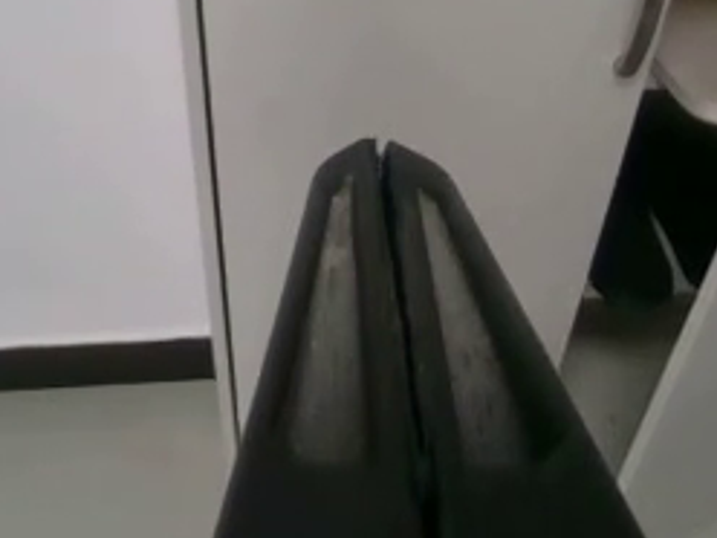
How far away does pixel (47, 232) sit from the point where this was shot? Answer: about 35.0 in
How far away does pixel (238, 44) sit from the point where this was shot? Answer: about 17.7 in
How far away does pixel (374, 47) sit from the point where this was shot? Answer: about 18.4 in
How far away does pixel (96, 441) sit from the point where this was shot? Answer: about 39.6 in
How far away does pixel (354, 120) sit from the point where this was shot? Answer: about 19.5 in
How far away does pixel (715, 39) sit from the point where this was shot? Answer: about 23.8 in
